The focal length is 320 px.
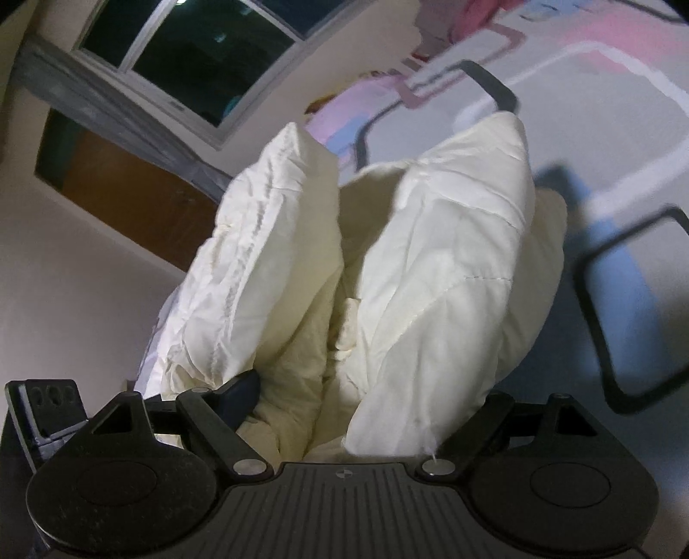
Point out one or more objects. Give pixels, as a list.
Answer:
- dark window [193,56]

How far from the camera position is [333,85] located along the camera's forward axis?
153.5 centimetres

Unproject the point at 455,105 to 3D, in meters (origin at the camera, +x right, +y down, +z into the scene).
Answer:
(0.132, -0.240, 0.326)

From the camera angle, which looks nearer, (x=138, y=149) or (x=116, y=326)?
(x=138, y=149)

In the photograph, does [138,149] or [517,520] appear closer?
[517,520]

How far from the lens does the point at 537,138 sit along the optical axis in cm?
21.1

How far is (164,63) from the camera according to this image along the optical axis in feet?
4.436

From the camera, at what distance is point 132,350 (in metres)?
2.034

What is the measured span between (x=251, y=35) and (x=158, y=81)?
2.209ft

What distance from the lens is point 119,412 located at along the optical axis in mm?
71

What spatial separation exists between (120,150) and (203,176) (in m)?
0.667

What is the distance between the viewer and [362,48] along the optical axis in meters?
1.365

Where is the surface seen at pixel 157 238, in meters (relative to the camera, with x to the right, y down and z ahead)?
(-1.512, -0.515, 2.219)

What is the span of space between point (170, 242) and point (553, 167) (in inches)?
103.35

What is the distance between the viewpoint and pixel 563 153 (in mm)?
186

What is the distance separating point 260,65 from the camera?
4.842 ft

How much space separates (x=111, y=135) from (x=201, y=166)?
2.250ft

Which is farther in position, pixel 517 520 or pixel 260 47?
pixel 260 47
